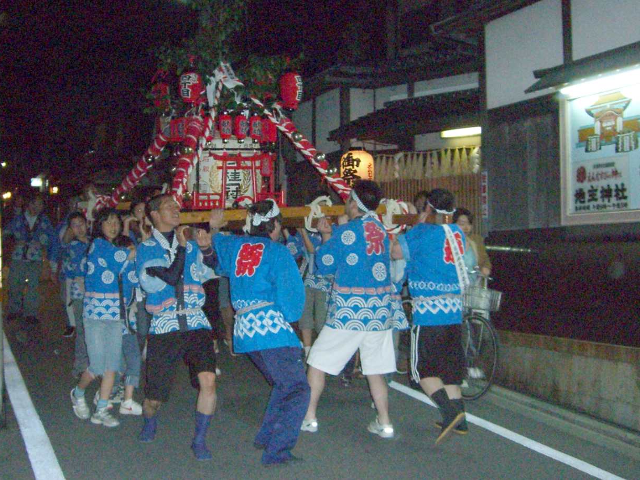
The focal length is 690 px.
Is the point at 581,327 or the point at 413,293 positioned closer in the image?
the point at 413,293

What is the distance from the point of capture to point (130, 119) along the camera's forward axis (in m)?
30.9

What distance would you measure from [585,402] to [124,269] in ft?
15.1

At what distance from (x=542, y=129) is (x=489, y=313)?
8.71 feet

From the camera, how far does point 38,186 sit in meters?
39.9

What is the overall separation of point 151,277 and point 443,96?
10623 mm

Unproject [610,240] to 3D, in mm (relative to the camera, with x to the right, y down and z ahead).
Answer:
(3538, 3, 8432)

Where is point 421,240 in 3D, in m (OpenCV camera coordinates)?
(0.84, 0.01, 5.72)

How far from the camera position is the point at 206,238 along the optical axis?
526 centimetres

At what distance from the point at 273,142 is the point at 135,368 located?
7532mm

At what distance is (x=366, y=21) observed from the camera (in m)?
21.0

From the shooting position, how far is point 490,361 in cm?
722

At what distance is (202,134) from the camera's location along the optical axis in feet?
38.8

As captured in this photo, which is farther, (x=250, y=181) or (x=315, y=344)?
(x=250, y=181)

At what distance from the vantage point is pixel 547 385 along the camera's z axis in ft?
23.6

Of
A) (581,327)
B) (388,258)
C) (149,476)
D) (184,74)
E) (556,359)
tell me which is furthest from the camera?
(184,74)

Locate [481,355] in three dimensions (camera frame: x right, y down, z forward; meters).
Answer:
(1.73, 1.24, 7.40)

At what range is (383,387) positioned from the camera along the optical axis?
18.8 feet

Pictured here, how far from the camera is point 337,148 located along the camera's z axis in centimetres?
1859

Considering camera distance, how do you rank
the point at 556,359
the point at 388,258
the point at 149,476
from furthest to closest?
the point at 556,359 → the point at 388,258 → the point at 149,476

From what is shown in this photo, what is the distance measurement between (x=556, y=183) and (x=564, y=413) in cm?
390

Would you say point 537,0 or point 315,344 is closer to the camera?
point 315,344

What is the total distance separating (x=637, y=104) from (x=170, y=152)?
39.9 ft
